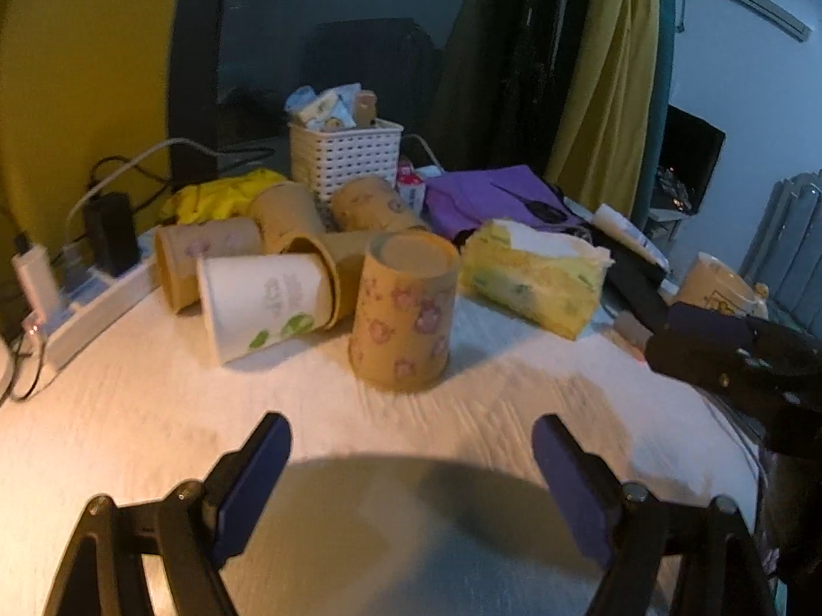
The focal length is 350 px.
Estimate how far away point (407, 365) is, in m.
0.210
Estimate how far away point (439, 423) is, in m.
0.209
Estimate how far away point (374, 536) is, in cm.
14.9
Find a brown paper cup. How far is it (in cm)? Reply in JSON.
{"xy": [399, 339], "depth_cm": 19.9}
